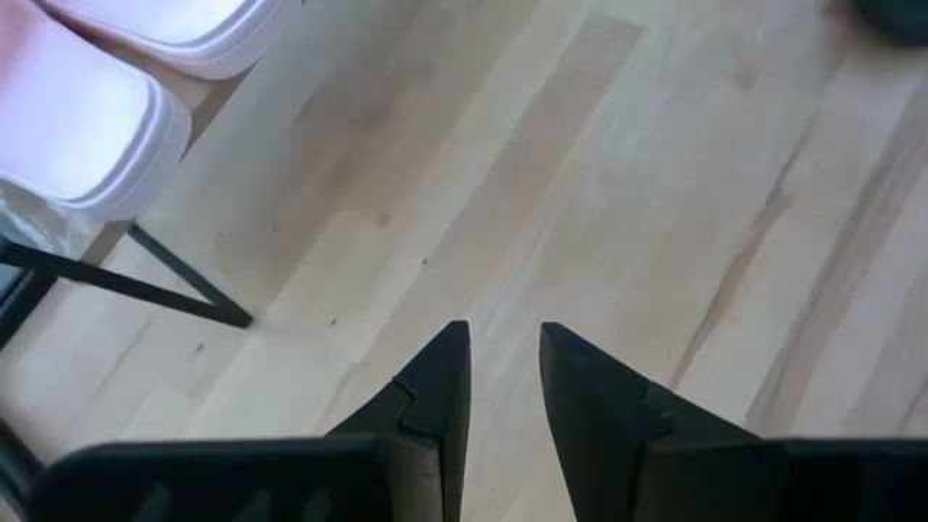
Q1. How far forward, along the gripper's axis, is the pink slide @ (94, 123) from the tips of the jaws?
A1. Roughly 13.7 cm ahead of the tips.

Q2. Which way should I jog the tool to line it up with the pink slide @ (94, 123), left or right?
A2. left

